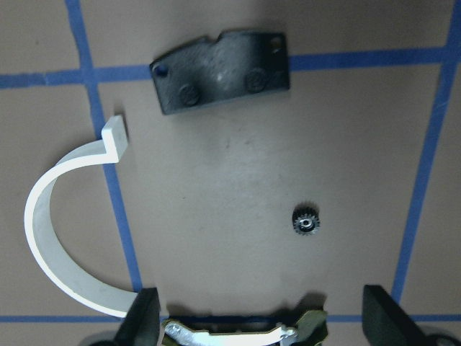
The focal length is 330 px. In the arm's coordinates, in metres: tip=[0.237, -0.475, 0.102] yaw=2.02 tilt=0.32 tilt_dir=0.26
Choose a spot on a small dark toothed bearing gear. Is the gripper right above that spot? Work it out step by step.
Small dark toothed bearing gear: at (306, 223)
Where the gripper would land: (257, 186)
Error right in the image ~ 0.040 m
Error up in the image ~ -0.030 m
Image right, in the arm's axes = (cos(yaw), sin(yaw)) = (cos(2.02), sin(2.02)) = (-0.434, 0.901)
Image up, in the arm's axes = (-sin(yaw), cos(yaw)) = (-0.901, -0.434)
Move = error right * image right + error up * image up = 0.040 * (-0.434, 0.901) + (-0.030) * (-0.901, -0.434) = (0.010, 0.049) m
New position = tip + move = (0.237, -0.475) + (0.010, 0.049) = (0.247, -0.426) m
Distance to move = sqrt(0.010**2 + 0.049**2) = 0.050 m
Lined up (within 0.02 m)? 0.050 >= 0.02, so no
